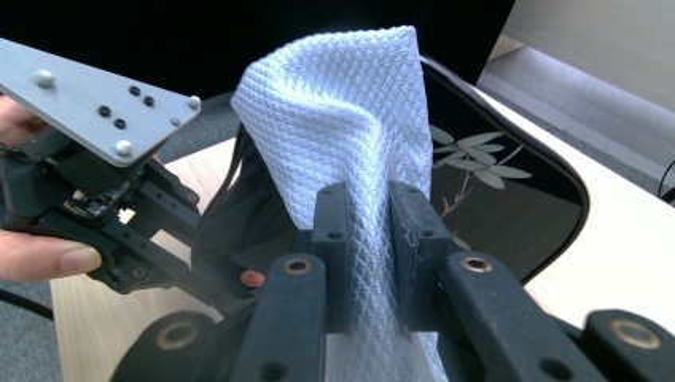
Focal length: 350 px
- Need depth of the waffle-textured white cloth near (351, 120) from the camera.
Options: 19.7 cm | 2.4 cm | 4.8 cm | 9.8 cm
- 9.8 cm
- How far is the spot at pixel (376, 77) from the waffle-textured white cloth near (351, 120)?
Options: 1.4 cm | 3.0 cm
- 1.4 cm
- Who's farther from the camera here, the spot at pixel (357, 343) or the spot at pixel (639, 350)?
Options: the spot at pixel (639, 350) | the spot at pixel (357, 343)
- the spot at pixel (357, 343)
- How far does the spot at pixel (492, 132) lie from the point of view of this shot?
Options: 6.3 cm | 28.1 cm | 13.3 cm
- 13.3 cm
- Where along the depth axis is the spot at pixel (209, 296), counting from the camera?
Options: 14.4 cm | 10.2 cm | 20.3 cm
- 20.3 cm
